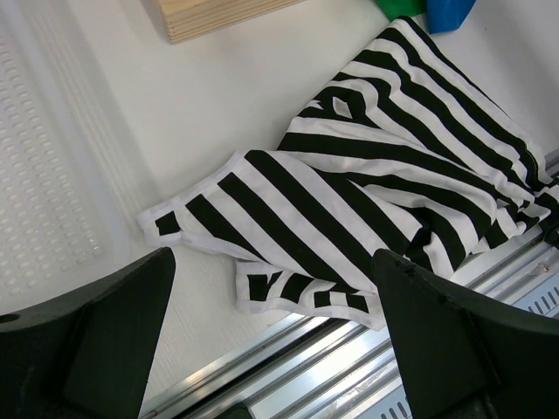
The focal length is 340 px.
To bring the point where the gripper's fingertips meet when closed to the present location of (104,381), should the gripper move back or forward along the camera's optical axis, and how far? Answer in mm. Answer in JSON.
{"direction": "back", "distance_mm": 61}

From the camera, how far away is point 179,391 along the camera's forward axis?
0.334 metres

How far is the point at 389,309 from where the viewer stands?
13.2 cm

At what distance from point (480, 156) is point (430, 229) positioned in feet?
0.537

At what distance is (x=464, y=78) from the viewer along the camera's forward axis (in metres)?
0.437

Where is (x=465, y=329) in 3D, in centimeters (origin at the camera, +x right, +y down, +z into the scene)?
(4.3, 2.7, 7.9)

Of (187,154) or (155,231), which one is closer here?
(155,231)

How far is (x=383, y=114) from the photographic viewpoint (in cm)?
41.2

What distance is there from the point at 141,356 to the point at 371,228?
260mm

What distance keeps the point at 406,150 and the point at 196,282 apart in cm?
25.0

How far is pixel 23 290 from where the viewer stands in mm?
320

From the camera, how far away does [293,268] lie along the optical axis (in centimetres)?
32.5

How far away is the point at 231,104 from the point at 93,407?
0.343 m

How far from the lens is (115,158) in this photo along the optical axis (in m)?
0.354

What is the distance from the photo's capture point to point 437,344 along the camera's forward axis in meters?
0.093

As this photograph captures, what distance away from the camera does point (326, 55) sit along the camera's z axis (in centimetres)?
41.1

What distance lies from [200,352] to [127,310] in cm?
26.5

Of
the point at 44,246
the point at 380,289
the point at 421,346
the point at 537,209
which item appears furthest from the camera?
the point at 537,209

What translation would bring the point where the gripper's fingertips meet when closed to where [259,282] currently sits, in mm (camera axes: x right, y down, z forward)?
(-19, 50, 189)

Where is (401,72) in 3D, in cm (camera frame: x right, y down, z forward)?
(14.6, -17.0, 41.0)

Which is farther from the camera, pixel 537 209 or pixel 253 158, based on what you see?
pixel 537 209

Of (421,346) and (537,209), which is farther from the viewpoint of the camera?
(537,209)

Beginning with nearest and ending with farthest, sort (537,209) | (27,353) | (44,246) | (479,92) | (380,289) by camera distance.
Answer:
(27,353) → (380,289) → (44,246) → (537,209) → (479,92)

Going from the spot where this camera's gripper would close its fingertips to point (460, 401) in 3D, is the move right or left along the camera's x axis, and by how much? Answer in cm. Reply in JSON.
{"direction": "right", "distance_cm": 4.5}

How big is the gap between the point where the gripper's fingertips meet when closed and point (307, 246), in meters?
0.182

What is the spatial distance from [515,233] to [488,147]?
0.119 metres

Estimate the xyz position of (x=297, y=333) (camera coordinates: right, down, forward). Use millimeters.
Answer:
(18, 128, 361)
